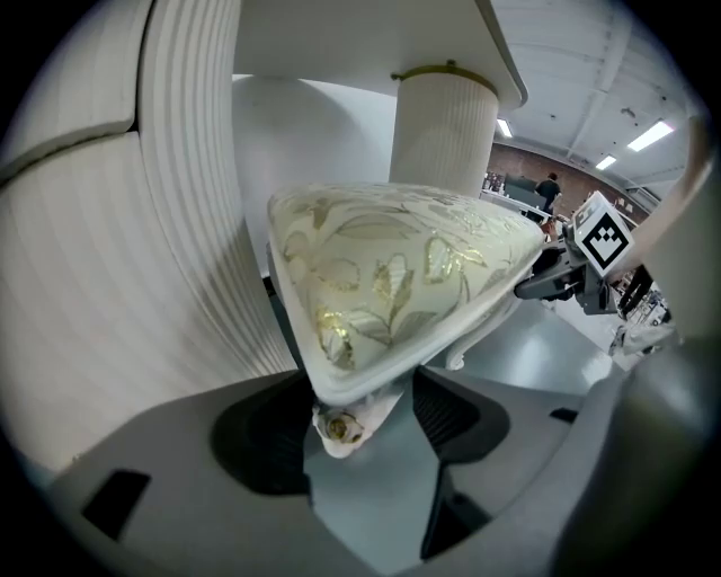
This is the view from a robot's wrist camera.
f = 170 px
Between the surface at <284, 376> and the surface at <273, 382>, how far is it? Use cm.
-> 0.8 cm
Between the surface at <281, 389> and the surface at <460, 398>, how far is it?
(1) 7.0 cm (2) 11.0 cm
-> 1
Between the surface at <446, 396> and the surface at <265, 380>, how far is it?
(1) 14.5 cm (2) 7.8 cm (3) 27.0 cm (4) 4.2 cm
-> 2
